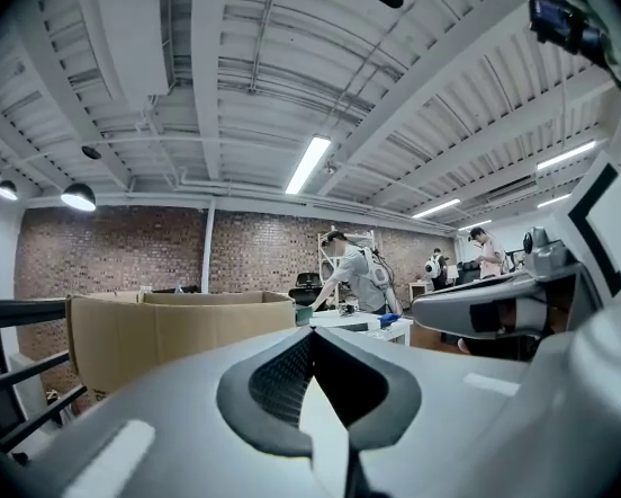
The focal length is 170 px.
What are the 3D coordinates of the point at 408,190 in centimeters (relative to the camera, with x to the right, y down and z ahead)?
(200.3, -117.0, 305.7)

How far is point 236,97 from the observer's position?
1.38 metres

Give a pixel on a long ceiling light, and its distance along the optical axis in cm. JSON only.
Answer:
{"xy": [307, 163], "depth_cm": 182.4}

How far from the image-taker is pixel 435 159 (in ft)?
7.63

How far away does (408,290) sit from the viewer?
4378 mm

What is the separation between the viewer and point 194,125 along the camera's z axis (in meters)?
1.61

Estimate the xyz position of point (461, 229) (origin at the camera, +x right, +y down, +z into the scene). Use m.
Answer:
(4.936, -0.610, 4.433)

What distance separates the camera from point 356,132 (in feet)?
6.25

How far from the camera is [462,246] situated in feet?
14.90

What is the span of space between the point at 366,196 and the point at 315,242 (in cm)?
174.0

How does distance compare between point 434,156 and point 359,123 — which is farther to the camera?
point 434,156

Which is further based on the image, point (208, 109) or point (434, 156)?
point (434, 156)

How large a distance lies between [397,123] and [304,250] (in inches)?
103.59

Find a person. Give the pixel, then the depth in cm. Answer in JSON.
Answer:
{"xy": [353, 274], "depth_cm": 153.4}

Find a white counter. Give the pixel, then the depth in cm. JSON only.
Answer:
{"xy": [402, 325], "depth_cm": 99.5}

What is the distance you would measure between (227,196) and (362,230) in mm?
3128

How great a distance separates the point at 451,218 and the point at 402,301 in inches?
124.14

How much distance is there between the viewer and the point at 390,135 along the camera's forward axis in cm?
200.6

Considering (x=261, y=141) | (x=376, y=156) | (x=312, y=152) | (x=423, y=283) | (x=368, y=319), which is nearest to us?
(x=368, y=319)

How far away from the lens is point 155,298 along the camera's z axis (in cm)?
40.4

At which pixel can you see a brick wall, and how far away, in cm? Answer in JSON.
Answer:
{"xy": [154, 250], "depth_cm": 231.9}
